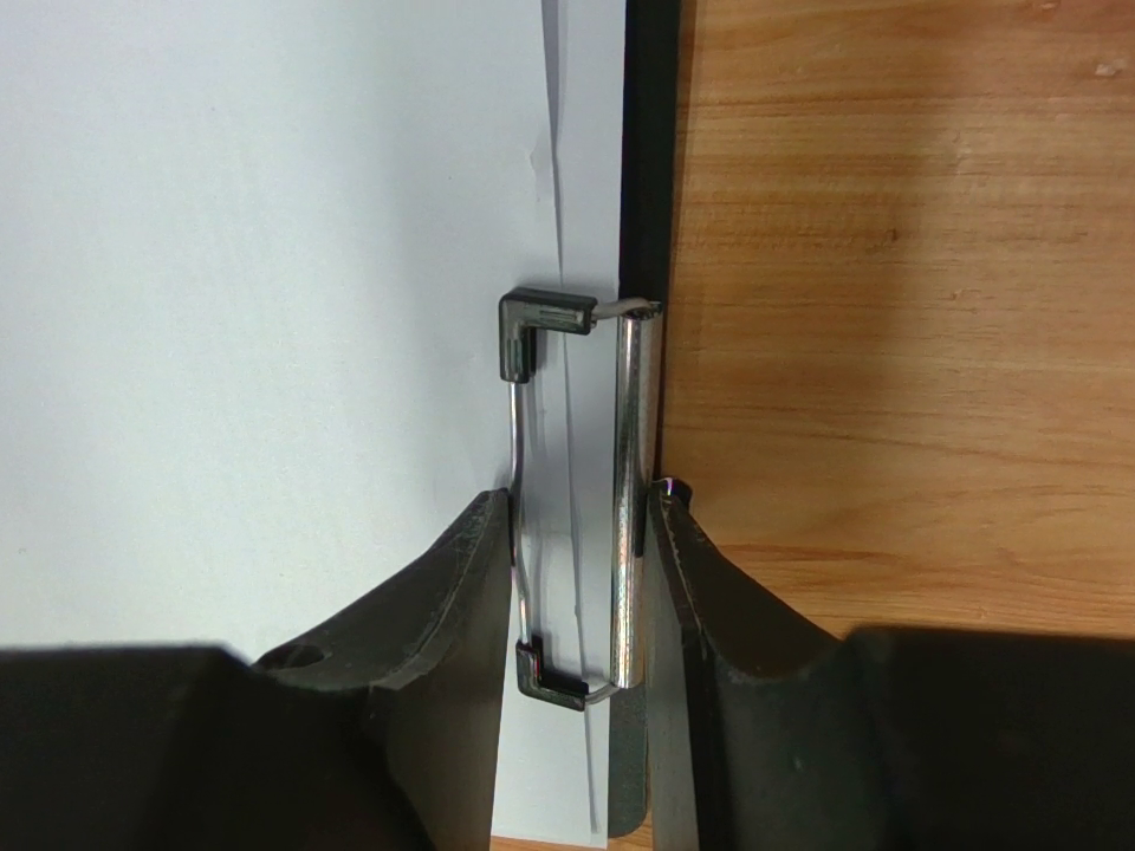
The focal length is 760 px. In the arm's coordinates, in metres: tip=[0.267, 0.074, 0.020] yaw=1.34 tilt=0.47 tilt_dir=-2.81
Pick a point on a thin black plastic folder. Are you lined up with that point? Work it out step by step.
Thin black plastic folder: pixel (648, 160)
Where the gripper would land: (577, 494)
Gap right in the image ≈ 0.012 m
Gap up in the image ≈ 0.066 m
Image right, in the arm's axes = (cos(yaw), sin(yaw)) = (cos(1.34), sin(1.34)) = (0.229, 0.973)
Image up, in the arm's axes = (-sin(yaw), cos(yaw)) = (-0.973, 0.229)
Move = gap right * image right + gap up * image up = 0.012 * (0.229, 0.973) + 0.066 * (-0.973, 0.229) = (-0.061, 0.027) m
Target = tip + move = (0.267, 0.074) + (-0.061, 0.027) = (0.206, 0.101) m
Length of the move = sqrt((-0.061)^2 + 0.027^2) = 0.067 m
Lined up (within 0.02 m)? 0.067 >= 0.02, so no
